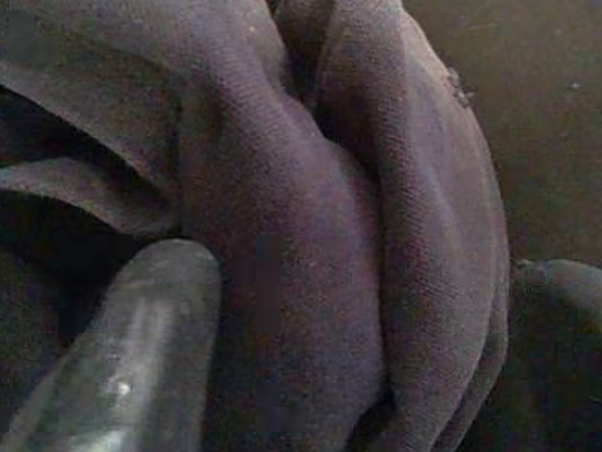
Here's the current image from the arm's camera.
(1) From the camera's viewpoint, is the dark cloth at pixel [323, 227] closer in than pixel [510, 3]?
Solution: yep
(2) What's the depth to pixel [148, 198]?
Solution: 10.9 centimeters
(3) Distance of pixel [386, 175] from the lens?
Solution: 11.3 centimeters
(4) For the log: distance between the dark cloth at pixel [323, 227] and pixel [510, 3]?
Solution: 15.3 centimeters
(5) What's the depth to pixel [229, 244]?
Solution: 10.4 centimeters
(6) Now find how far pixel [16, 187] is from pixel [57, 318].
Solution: 2.9 centimeters
